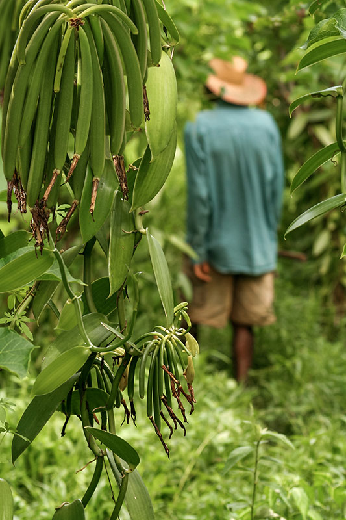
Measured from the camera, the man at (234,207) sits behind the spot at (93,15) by 290 cm.
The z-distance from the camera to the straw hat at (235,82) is 474 cm.
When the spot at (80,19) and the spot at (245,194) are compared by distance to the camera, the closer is the spot at (80,19).
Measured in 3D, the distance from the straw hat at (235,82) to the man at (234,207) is 63 cm.
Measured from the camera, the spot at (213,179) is 470 cm away.
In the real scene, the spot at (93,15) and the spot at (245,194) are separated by 291 cm, point to point.
